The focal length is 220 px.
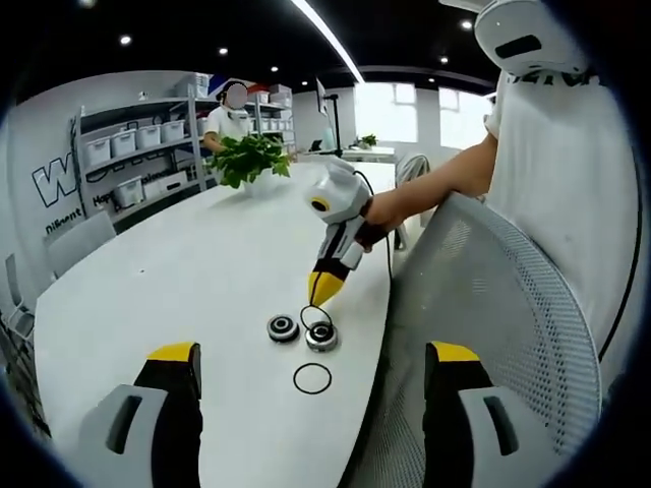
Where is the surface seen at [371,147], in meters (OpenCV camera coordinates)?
(1.068, -2.144, 4.152)

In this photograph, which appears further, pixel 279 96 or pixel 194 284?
pixel 279 96

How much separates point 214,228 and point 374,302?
1.883 feet

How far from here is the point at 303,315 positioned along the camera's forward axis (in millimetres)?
317

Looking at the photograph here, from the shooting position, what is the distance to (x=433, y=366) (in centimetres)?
8.2

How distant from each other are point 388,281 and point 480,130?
6.249 meters

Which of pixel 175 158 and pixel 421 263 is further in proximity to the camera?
pixel 175 158

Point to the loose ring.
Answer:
[312, 377]

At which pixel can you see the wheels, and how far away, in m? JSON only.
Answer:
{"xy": [283, 327], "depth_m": 0.270}

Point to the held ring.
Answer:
[308, 315]

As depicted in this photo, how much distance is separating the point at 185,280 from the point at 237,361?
262 millimetres

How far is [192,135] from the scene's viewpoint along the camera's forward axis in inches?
76.48

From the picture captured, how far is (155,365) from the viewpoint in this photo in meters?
0.064

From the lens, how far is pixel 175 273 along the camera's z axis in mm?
426

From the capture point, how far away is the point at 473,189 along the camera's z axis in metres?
0.271

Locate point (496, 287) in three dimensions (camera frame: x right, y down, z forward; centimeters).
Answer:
(17.0, 3.8, 15.6)

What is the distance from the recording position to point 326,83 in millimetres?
4597

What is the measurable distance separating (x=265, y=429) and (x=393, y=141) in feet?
19.422

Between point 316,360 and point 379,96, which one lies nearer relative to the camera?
point 316,360

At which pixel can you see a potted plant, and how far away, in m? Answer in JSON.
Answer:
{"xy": [249, 158], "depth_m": 0.826}

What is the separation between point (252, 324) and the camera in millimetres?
300
